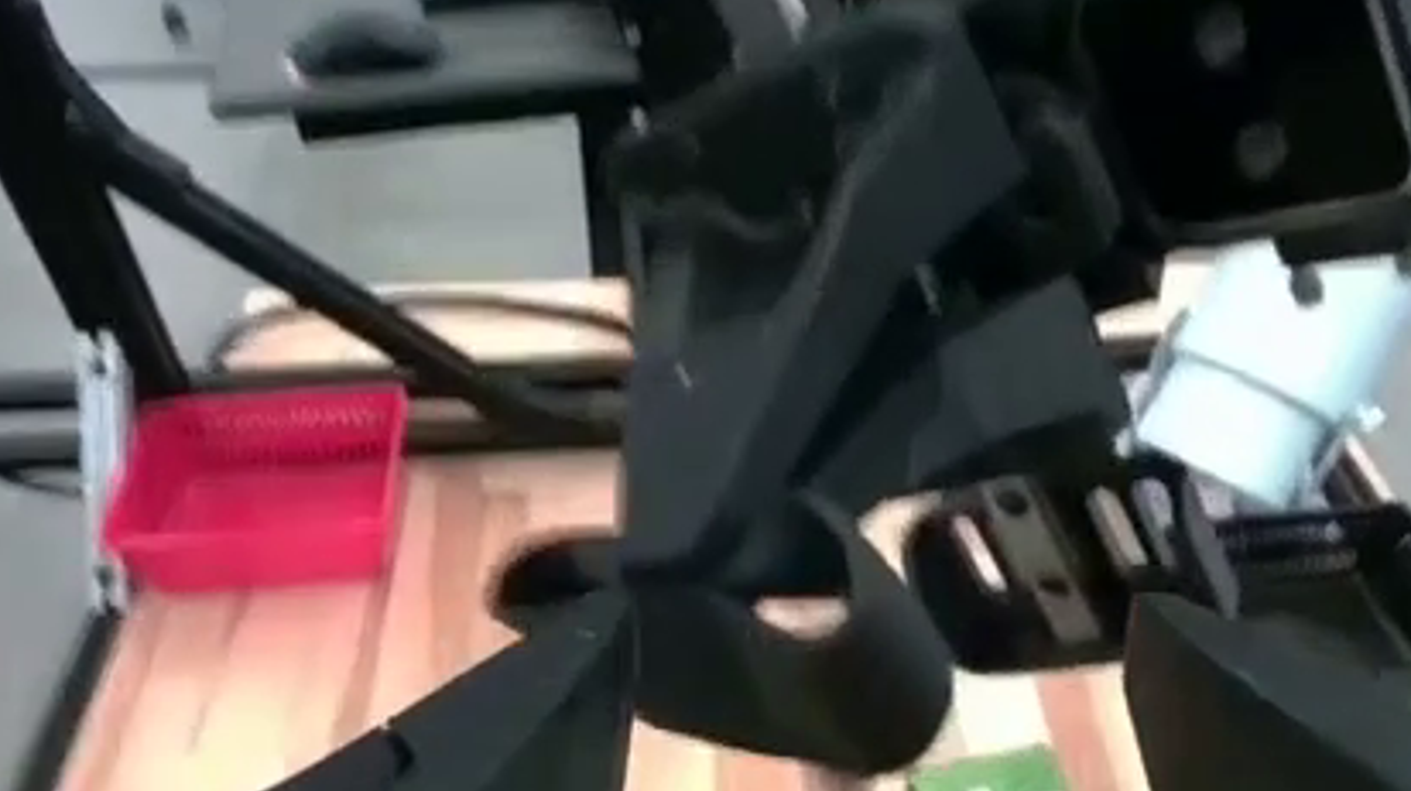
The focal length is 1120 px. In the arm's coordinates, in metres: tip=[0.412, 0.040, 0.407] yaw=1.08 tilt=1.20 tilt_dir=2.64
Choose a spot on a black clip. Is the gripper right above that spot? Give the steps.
Black clip: pixel (772, 683)
Where the gripper would land: (874, 702)
Offset right in the image ≈ -0.011 m
Offset up in the image ≈ 0.003 m
Image right, in the arm's axes = (cos(yaw), sin(yaw)) = (cos(1.08), sin(1.08)) = (0.471, 0.882)
Image up, in the arm's axes = (-sin(yaw), cos(yaw)) = (-0.882, 0.471)
Move = offset right * image right + offset up * image up = -0.011 * (0.471, 0.882) + 0.003 * (-0.882, 0.471) = (-0.008, -0.008) m
Goal = tip + move = (0.412, 0.040) + (-0.008, -0.008) = (0.404, 0.032) m
Length of the move = sqrt((-0.008)^2 + (-0.008)^2) = 0.011 m
Lined up (within 0.02 m)? 0.011 < 0.02, so yes
